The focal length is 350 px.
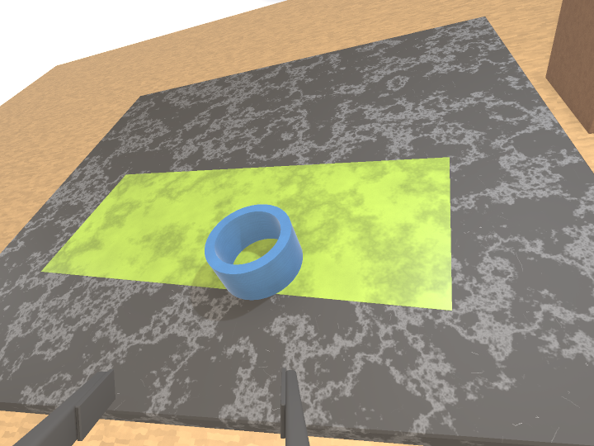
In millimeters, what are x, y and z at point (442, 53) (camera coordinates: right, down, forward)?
(271, -315, 656)

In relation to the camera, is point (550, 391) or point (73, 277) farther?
point (73, 277)

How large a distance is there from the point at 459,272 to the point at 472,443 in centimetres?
14.2

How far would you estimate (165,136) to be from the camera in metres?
0.732

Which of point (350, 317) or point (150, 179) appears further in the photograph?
point (150, 179)

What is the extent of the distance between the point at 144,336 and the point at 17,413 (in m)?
1.274

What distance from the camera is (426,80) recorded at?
1.981ft

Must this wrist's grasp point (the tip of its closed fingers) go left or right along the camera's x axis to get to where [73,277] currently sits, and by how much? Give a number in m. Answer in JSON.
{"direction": "left", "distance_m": 0.286}

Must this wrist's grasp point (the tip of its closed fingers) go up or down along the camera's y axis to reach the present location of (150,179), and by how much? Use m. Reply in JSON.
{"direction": "up", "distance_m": 0.120}

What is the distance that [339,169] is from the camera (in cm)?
49.8

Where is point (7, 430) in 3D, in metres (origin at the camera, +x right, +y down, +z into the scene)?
(-0.971, 0.697, 1.186)

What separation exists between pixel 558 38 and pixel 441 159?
166.0 centimetres

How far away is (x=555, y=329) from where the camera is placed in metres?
0.281

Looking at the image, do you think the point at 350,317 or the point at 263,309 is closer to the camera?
the point at 350,317

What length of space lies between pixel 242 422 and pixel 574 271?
315 mm

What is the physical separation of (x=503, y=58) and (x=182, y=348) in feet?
2.134

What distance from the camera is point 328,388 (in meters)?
0.297

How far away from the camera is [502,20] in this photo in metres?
2.305

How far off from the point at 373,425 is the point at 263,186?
0.343 meters

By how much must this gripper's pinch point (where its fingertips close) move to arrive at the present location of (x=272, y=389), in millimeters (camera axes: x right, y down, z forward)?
(6, 102, 212)

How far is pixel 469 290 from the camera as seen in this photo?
323mm

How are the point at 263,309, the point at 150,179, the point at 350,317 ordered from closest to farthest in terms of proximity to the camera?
the point at 350,317 < the point at 263,309 < the point at 150,179

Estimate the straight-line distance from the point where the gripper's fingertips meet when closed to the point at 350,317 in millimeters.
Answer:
256

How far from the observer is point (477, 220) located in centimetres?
37.4

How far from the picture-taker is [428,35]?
0.728 m

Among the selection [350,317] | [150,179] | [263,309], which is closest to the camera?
[350,317]

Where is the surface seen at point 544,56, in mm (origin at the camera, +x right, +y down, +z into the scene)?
(1316, -882, 1874)
